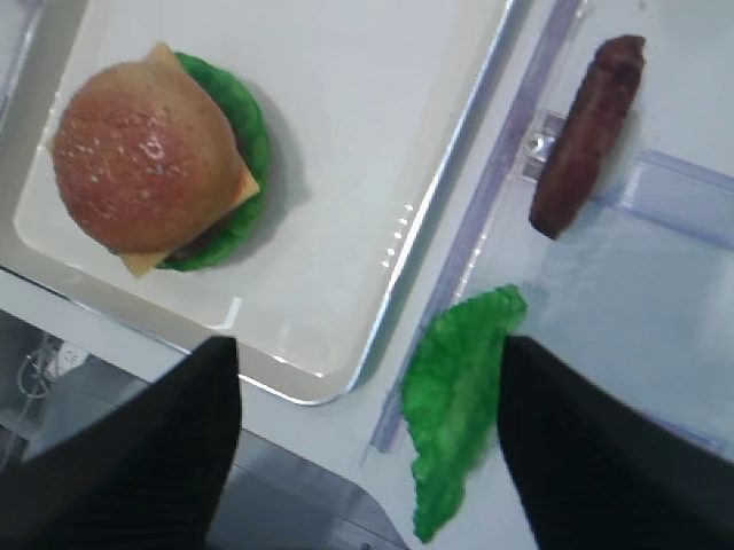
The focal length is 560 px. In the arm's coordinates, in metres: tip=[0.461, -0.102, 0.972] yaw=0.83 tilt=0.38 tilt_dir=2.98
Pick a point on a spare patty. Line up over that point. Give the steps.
Spare patty: pixel (584, 131)
Going straight down, the gripper lands at: (439, 281)
Error right in the picture ≈ 0.058 m
Error up in the picture ≈ 0.067 m
Picture right, in the arm's axes = (cos(yaw), sin(yaw)) = (cos(0.83), sin(0.83)) = (0.675, 0.738)
Picture up, in the arm's axes = (-sin(yaw), cos(yaw)) = (-0.738, 0.675)
Move = error right × picture right + error up × picture up = 0.058 × (0.675, 0.738) + 0.067 × (-0.738, 0.675) = (-0.010, 0.088) m
New position = tip + move = (0.461, -0.102) + (-0.010, 0.088) = (0.451, -0.014) m
Distance to move = √((-0.010)² + 0.088²) = 0.089 m
Already lined up (within 0.02 m)? 0.089 ≥ 0.02, so no
